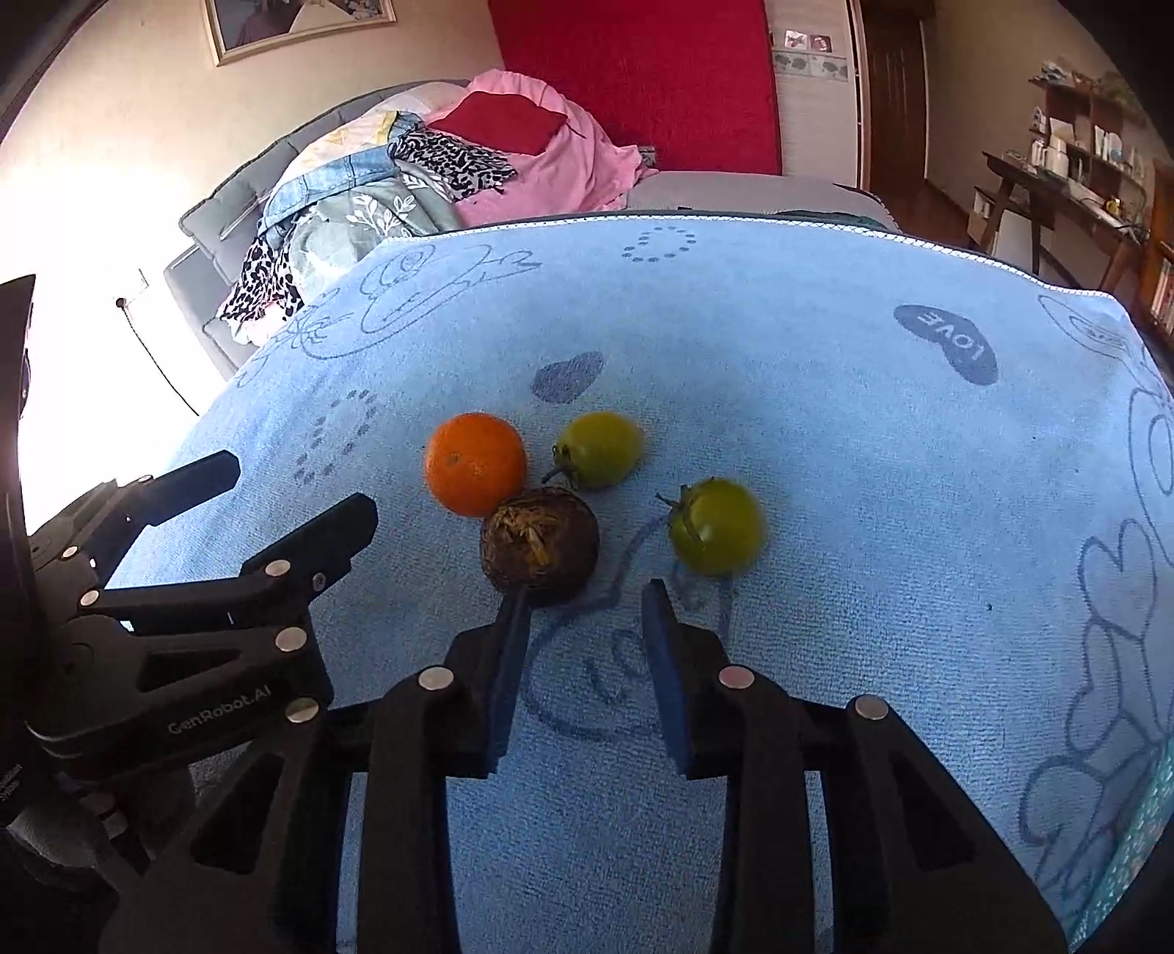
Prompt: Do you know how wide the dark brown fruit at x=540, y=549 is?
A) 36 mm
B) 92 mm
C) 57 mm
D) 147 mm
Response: A

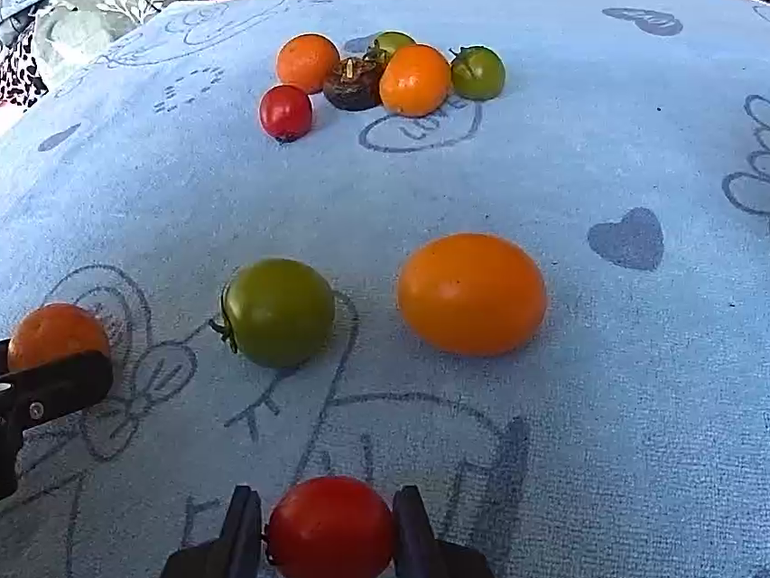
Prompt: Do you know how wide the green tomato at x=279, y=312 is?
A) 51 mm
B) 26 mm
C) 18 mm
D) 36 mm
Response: D

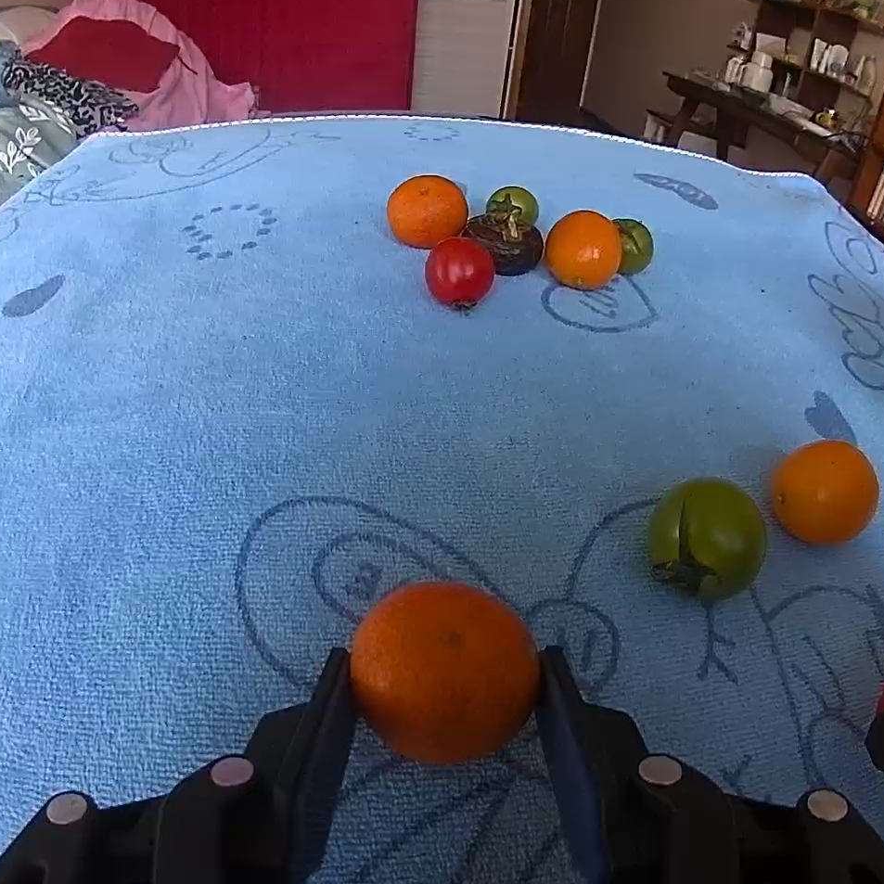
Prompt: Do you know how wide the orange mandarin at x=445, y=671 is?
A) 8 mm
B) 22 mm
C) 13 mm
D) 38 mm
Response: D

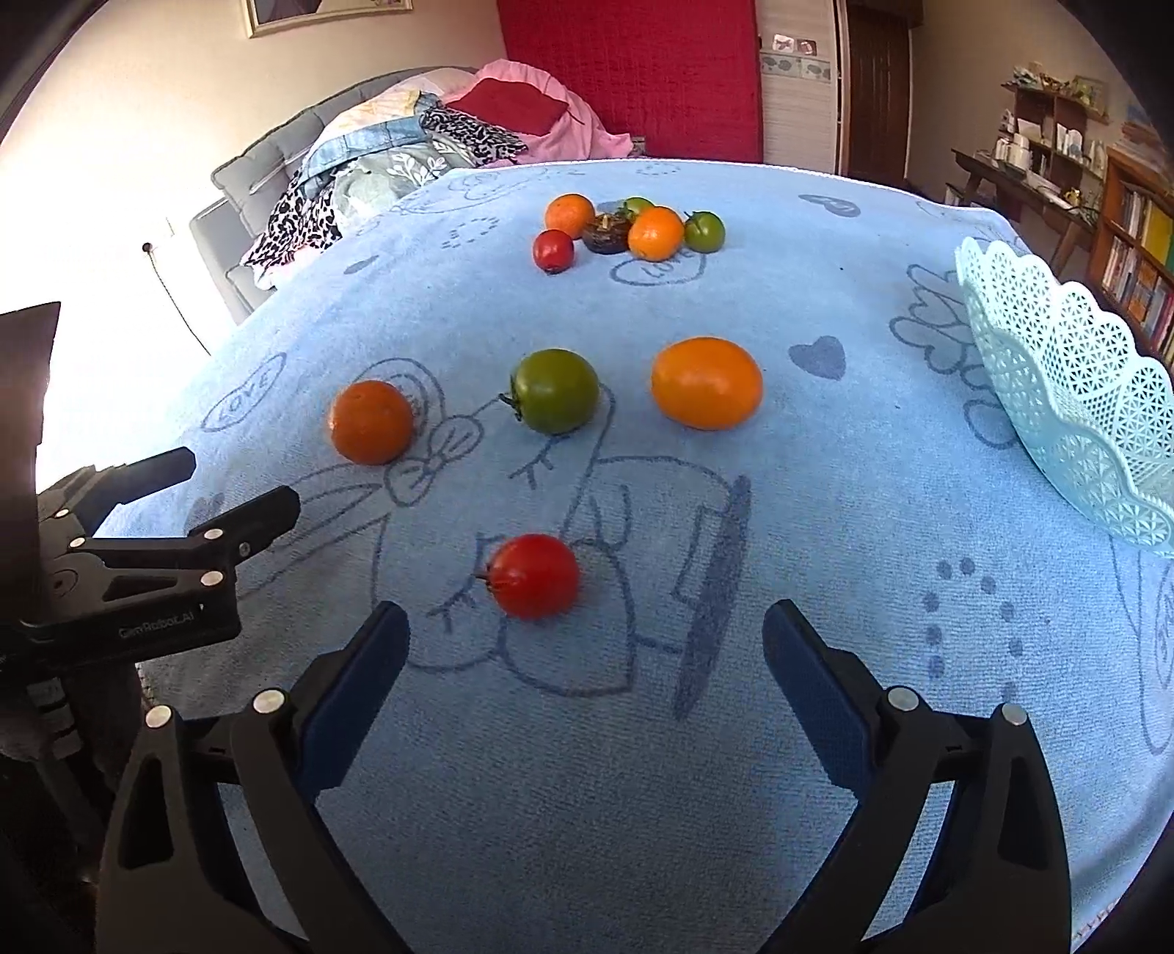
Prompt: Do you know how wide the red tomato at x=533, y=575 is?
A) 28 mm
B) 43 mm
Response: A

